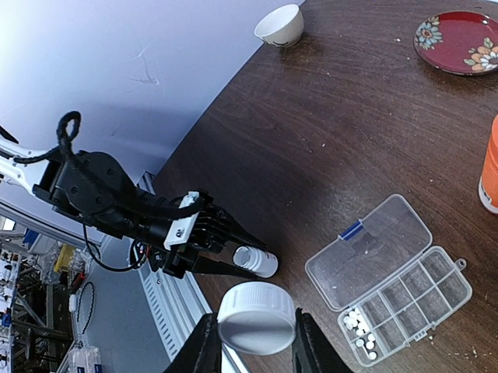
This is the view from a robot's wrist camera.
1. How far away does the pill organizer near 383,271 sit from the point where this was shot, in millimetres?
~243 millimetres
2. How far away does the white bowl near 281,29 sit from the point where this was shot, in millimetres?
~471 millimetres
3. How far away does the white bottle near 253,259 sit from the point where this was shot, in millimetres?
~290 millimetres
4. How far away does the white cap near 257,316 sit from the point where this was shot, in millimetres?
~79 millimetres
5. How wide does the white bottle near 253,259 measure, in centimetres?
~2.7 centimetres
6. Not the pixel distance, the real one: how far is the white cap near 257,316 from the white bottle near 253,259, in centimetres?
~21.5 centimetres
